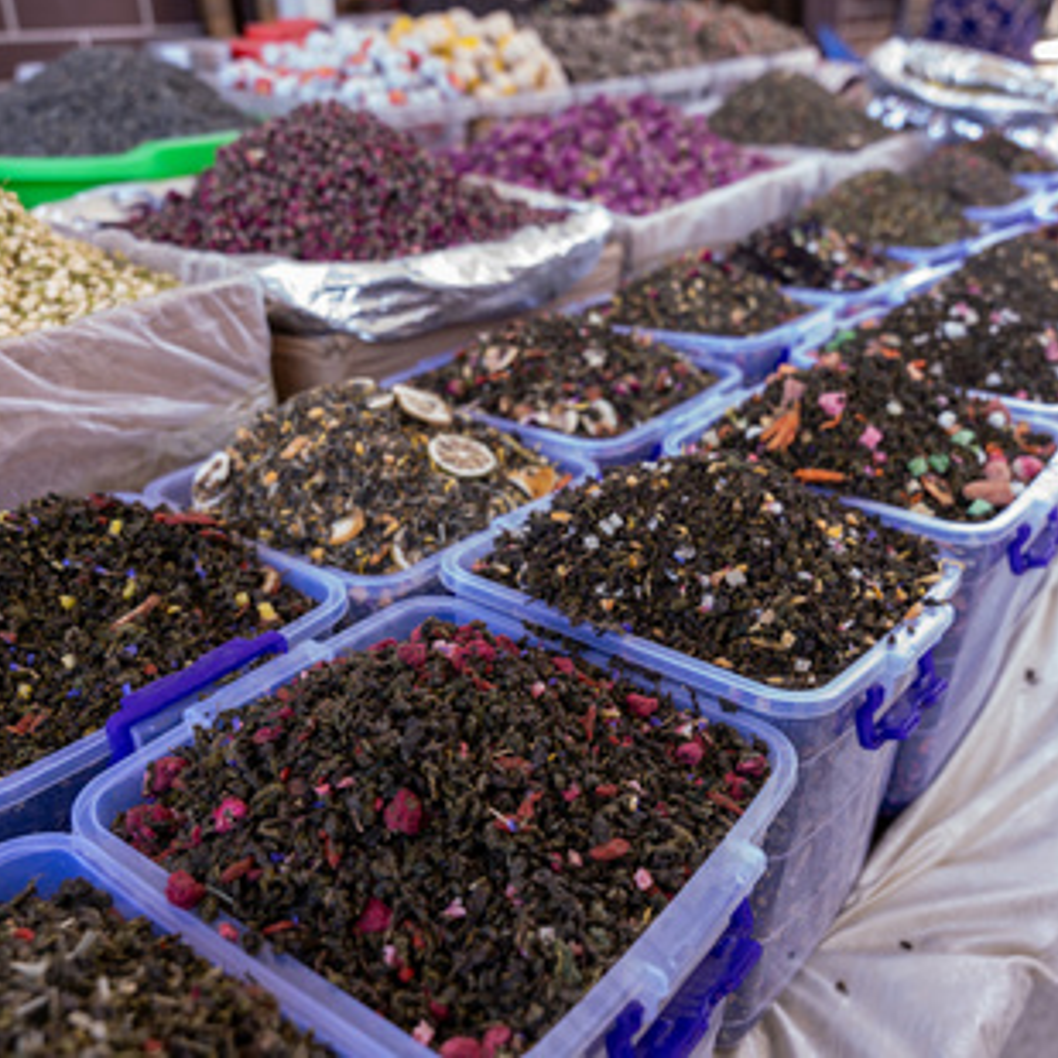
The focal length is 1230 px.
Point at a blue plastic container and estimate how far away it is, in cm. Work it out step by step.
Pixel: (820, 741)
Edges: (546, 501), (867, 850)
Apparent size = sqrt((867 - 546)**2 + (850 - 501)**2) = 474 px
Physical size ~ 33.5 cm
Depth = focal length * physical size / apparent size = 1230 * 33.5 / 474 = 86.9 cm
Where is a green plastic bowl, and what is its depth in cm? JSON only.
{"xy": [101, 169], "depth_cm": 166.5}
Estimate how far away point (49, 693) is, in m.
0.828
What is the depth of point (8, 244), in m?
1.163
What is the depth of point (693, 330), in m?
1.483
